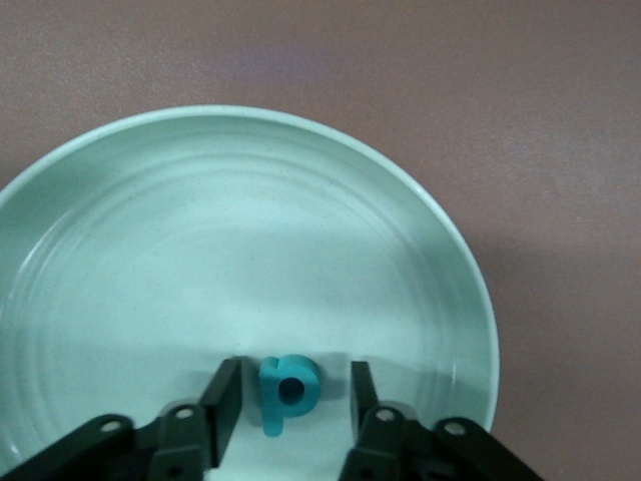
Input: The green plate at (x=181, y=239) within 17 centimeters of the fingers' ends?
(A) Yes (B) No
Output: (A) Yes
